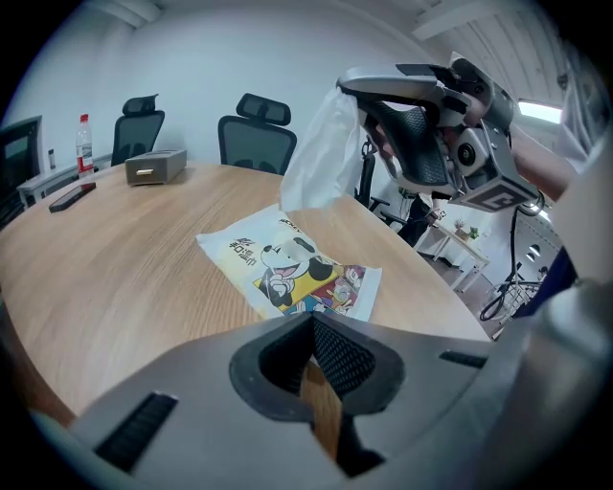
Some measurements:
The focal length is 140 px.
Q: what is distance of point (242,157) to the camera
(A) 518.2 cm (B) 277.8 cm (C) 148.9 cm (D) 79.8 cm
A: D
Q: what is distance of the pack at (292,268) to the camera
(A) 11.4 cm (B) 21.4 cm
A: A
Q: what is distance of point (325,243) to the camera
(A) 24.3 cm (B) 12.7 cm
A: A
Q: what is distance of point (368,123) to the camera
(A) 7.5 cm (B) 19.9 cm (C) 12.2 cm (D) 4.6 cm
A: C
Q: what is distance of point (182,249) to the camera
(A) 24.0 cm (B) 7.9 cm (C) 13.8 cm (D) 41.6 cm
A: C
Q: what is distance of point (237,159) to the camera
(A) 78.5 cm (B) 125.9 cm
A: A
